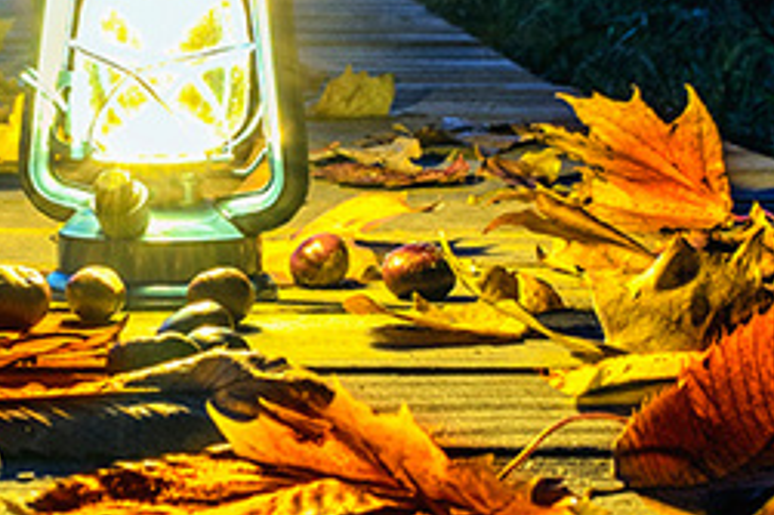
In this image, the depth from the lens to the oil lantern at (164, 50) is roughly 93 cm.
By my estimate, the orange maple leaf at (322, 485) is 60 cm from the camera.
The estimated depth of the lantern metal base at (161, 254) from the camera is 92 cm.
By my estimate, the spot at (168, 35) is 93 cm from the camera.
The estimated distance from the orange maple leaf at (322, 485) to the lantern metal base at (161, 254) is 32 cm.
